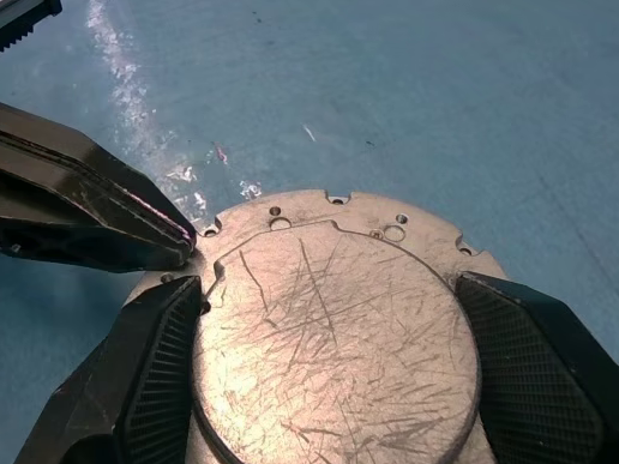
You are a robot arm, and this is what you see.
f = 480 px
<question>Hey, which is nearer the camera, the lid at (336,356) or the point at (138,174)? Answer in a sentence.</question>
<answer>Measured from the camera, the closer of the lid at (336,356) and the point at (138,174) is the lid at (336,356).</answer>
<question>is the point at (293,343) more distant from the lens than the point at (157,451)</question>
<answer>yes</answer>
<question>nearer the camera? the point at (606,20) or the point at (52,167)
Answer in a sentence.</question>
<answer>Depth-wise, of the point at (606,20) and the point at (52,167), the nearer is the point at (52,167).</answer>
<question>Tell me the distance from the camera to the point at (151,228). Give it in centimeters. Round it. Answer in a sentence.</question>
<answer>The distance between the lens and the point at (151,228) is 11cm.</answer>
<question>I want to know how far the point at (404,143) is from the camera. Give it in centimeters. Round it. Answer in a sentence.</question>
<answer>From where the picture was taken, the point at (404,143) is about 20cm away.</answer>
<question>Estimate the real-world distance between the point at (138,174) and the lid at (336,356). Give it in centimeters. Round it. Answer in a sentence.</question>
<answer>The estimated distance from the lid at (336,356) to the point at (138,174) is 6cm.</answer>
